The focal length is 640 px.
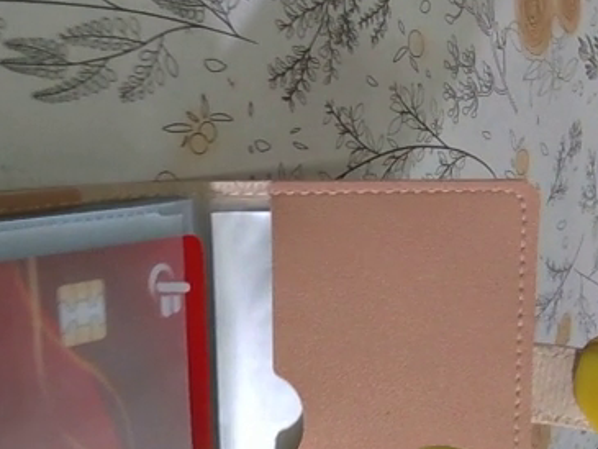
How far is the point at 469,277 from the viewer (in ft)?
0.442

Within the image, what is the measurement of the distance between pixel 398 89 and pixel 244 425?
0.116 meters

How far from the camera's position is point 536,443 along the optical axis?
1.031ft

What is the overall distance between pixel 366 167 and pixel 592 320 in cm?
23.6

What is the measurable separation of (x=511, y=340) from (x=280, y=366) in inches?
1.93

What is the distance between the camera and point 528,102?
28.0cm

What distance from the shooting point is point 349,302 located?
0.136 meters

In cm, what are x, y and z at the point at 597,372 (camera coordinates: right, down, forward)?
(7.3, 3.6, 15.3)

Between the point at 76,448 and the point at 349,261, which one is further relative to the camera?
the point at 349,261

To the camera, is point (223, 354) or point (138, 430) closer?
point (138, 430)

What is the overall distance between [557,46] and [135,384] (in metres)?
0.261

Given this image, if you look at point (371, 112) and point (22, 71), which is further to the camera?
point (371, 112)

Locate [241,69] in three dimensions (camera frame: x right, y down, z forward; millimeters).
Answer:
(-14, -37, 157)

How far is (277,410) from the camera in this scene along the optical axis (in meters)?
0.151

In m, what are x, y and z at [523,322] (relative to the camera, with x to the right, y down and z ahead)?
(0.047, 0.021, 0.133)

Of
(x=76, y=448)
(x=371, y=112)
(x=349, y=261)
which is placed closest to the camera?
(x=76, y=448)

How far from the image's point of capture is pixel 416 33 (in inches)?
8.33

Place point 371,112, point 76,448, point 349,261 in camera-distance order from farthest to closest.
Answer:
point 371,112 > point 349,261 > point 76,448

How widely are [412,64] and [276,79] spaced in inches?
2.51

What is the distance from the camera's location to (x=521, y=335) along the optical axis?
0.437 feet

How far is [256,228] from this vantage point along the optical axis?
15.0 cm

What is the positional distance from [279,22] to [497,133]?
128 mm

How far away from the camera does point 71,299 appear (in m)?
0.108
